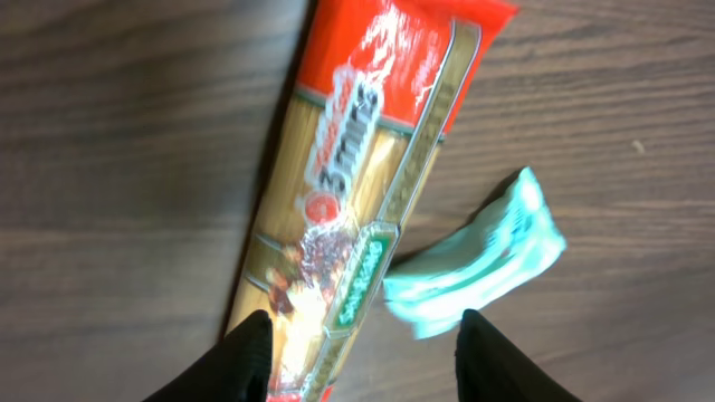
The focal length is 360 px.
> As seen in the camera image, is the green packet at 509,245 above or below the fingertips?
above
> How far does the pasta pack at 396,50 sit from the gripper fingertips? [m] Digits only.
0.111
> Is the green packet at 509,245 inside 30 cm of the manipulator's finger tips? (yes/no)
yes
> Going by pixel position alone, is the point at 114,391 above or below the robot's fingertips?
below
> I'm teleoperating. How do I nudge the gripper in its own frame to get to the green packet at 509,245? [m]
0.099 right, 0.057 down, 0.129 forward
